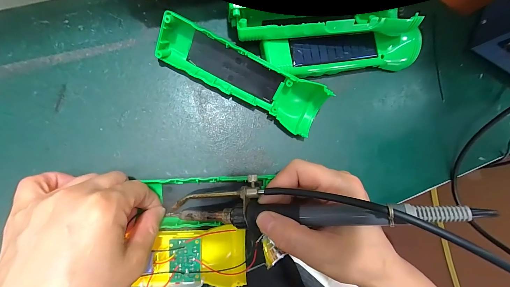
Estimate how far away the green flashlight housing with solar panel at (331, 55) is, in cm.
25.0
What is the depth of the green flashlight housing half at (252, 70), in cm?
22.8
